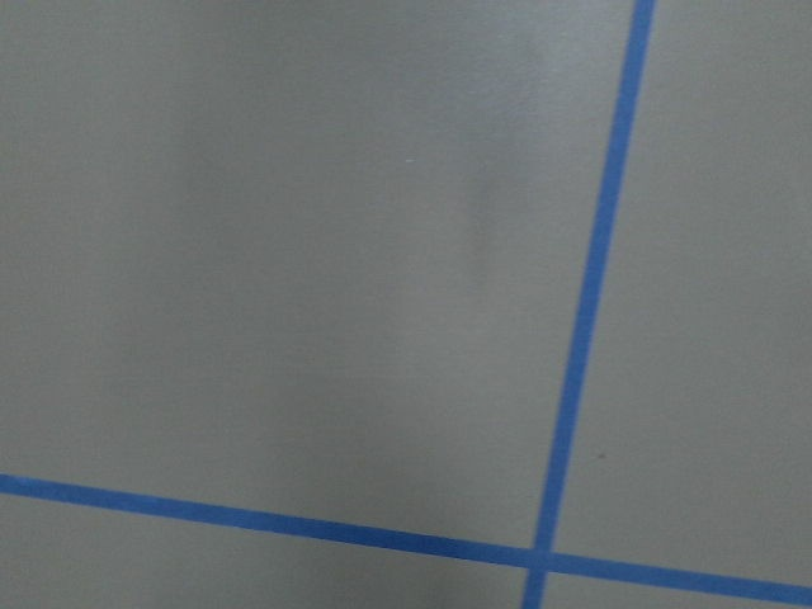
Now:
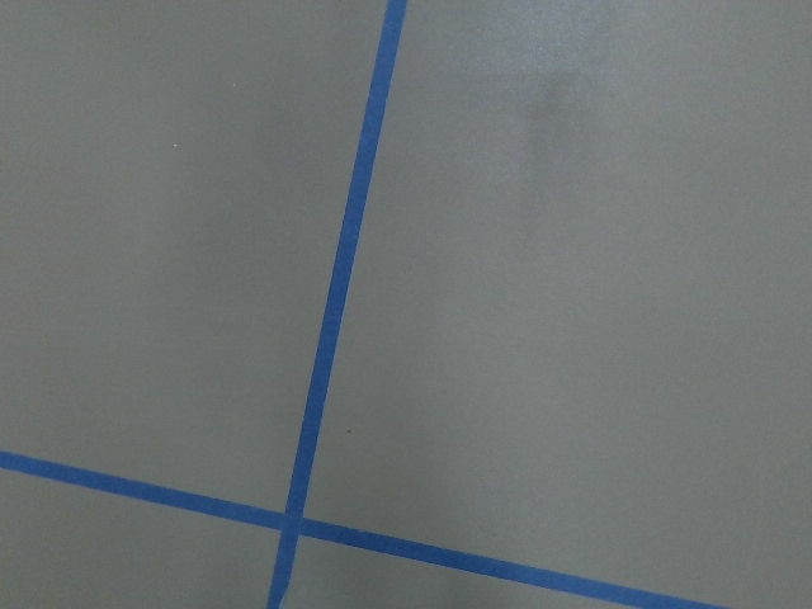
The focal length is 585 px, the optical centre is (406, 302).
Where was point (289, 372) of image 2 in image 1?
[535, 396]
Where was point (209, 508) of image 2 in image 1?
[450, 547]
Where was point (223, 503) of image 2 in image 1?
[465, 540]
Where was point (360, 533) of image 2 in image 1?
[616, 566]
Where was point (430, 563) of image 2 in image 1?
[692, 595]
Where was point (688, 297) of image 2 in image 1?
out of view
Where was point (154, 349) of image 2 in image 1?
[385, 377]
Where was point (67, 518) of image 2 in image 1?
[292, 565]
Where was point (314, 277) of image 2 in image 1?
[559, 293]
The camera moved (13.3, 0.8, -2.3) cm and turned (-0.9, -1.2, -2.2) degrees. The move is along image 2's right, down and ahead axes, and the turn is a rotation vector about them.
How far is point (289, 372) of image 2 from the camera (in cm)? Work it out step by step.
In image 1: (535, 396)
Lens distortion: small
With the camera's turn undone = (535, 396) rotated by (0.9, 1.2, 2.2) degrees = (544, 392)
Shift in x = 544 - 289 = 255 px
Pixels from centre = 544 - 406 = 138 px
Depth = (focal length * move right - pixels from centre * move ahead) / shift = (585 * 13.3 - 138 * (-2.3)) / 255 = (7780.5 - (-317.4)) / 255 = 8097.9 / 255 = 31.8 cm
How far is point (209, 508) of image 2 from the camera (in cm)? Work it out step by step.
In image 1: (450, 547)
Lens distortion: small
With the camera's turn undone = (450, 547) rotated by (0.9, 1.2, 2.2) degrees = (453, 538)
Shift in x = 453 - 209 = 244 px
Pixels from centre = 453 - 406 = 47 px
Depth = (focal length * move right - pixels from centre * move ahead) / shift = (585 * 13.3 - 47 * (-2.3)) / 244 = (7780.5 - (-108.1)) / 244 = 7888.6 / 244 = 32.3 cm
